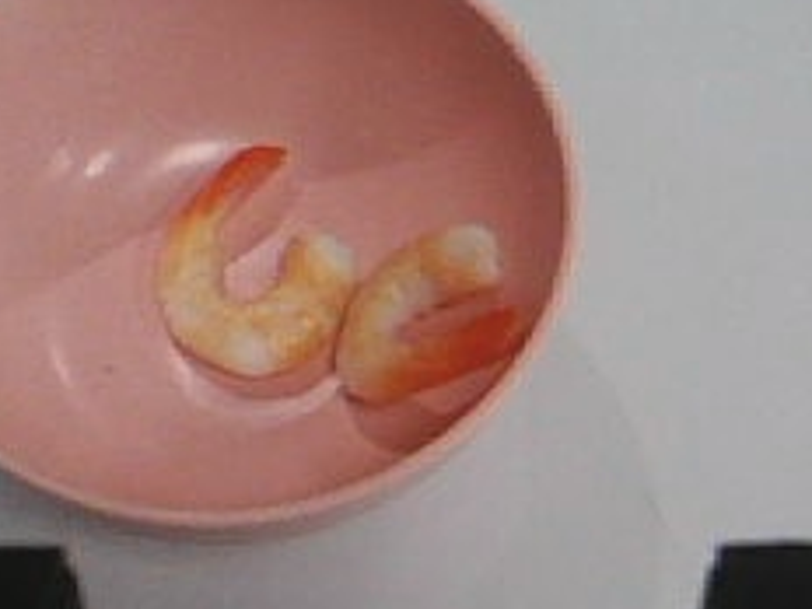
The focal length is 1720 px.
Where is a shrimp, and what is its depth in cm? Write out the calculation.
Location: (383, 362)
Edge pixels: (339, 347), (495, 285)
Size in the image = sqrt((495 - 339)^2 + (347 - 285)^2) = 168 px
Real size ≈ 3.6 cm
Depth = focal length * real size / size in the image = 1720 * 3.6 / 168 = 36.9 cm
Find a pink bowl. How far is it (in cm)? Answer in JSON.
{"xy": [50, 134], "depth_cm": 36.6}
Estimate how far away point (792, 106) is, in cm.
41.0
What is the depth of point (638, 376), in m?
0.37
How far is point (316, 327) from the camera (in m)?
0.36
